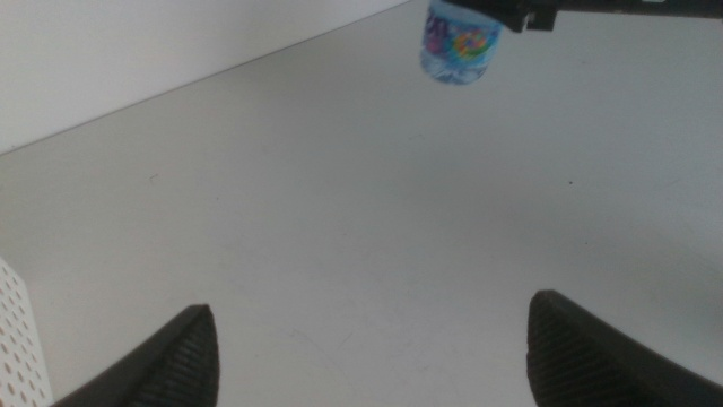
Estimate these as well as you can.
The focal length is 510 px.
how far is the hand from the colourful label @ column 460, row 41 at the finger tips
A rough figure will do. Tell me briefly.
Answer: The distance from the fingertips to the colourful label @ column 460, row 41 is 34 centimetres.
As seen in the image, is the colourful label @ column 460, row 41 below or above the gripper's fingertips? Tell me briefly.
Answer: The colourful label @ column 460, row 41 appears above the gripper's fingertips in the image.
